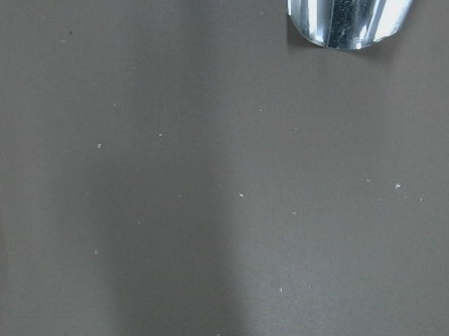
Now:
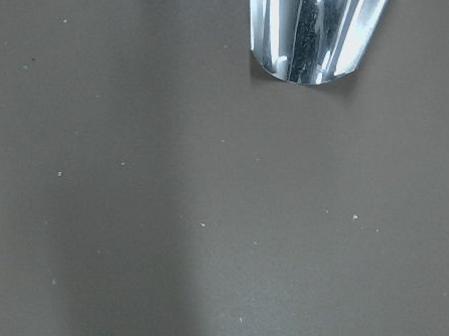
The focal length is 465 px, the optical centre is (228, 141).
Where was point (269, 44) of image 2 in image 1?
[307, 10]
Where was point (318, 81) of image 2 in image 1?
[358, 46]
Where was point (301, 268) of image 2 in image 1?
[342, 238]
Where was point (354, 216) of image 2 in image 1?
[397, 185]
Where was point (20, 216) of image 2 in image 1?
[62, 188]
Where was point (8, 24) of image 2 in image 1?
out of view
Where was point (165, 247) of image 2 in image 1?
[204, 218]
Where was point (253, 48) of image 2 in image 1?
[290, 13]
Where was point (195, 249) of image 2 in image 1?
[234, 220]
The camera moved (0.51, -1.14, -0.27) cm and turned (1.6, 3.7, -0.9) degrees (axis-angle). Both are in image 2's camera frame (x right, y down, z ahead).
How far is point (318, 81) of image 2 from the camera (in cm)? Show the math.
Same point in image 1: (358, 46)
Lens distortion: small
With the camera's turn undone = (358, 46) rotated by (-1.6, -3.7, 0.9) degrees = (327, 63)
Disparity in y = 63 - 81 = -18 px
Pixels from centre = 63 - 141 = -78 px
Depth = (focal length * move down - pixels from centre * move ahead) / disparity = (465 * (-1.14) - (-78) * (-0.27)) / (-18) = (-530.1 - 21.06) / (-18) = -551.16 / (-18) = 30.6 cm
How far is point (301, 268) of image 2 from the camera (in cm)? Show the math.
Same point in image 1: (342, 238)
Lens distortion: small
With the camera's turn undone = (342, 238) rotated by (-1.6, -3.7, 0.9) degrees = (310, 252)
Disparity in y = 252 - 268 = -16 px
Pixels from centre = 252 - 141 = 111 px
Depth = (focal length * move down - pixels from centre * move ahead) / disparity = (465 * (-1.14) - 111 * (-0.27)) / (-16) = (-530.1 - (-29.97)) / (-16) = -500.13 / (-16) = 31.3 cm
